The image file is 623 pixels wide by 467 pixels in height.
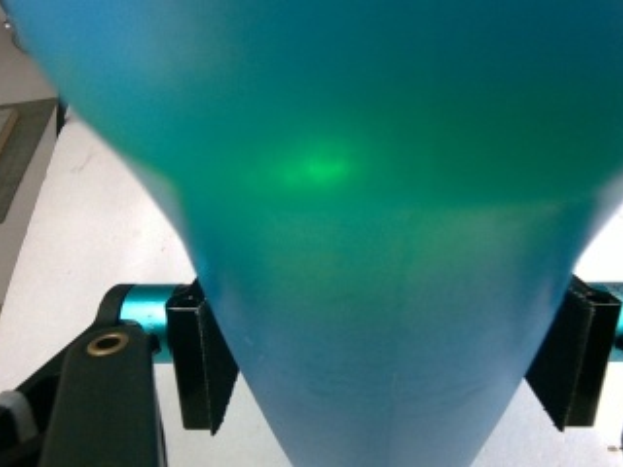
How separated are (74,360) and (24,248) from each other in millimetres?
196

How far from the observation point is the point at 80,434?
0.050 metres

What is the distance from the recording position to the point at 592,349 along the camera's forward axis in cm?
7.4

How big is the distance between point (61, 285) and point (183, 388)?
6.10 inches

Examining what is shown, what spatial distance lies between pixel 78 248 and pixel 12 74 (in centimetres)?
198.7

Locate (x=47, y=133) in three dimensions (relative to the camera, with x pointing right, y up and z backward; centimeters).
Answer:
(-89.7, 34.1, -146.0)

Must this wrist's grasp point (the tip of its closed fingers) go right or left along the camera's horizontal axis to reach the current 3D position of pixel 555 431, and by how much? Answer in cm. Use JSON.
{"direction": "right", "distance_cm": 7.1}

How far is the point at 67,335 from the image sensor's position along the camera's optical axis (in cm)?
18.6

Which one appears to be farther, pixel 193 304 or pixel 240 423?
pixel 240 423

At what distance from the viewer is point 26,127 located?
1493mm

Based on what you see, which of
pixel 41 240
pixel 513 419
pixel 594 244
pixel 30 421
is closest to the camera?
pixel 30 421

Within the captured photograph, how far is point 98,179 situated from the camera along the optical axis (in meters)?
0.252

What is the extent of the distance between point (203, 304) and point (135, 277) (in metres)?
0.139

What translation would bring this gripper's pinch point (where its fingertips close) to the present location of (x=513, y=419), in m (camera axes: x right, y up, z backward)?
(0.058, -0.057, -0.033)

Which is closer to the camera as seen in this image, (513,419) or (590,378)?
(590,378)

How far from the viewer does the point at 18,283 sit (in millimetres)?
208

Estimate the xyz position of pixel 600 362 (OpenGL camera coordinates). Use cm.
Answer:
(5.2, -2.3, -7.4)

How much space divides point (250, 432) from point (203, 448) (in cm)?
1.7

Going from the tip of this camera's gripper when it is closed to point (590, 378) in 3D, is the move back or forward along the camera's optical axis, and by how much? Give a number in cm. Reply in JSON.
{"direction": "back", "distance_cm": 3.7}

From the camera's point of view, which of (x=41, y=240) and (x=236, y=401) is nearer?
(x=236, y=401)

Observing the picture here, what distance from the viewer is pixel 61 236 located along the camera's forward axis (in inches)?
8.84

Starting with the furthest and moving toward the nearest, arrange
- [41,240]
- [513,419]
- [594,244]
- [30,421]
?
[41,240] > [594,244] > [513,419] > [30,421]

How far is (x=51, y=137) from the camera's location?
144.8 cm

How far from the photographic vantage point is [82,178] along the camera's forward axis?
25.5 cm

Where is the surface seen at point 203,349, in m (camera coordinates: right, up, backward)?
(-0.020, -0.021, -0.079)

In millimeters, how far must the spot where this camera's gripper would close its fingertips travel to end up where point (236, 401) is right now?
83

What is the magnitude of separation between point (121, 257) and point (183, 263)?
3.3 cm
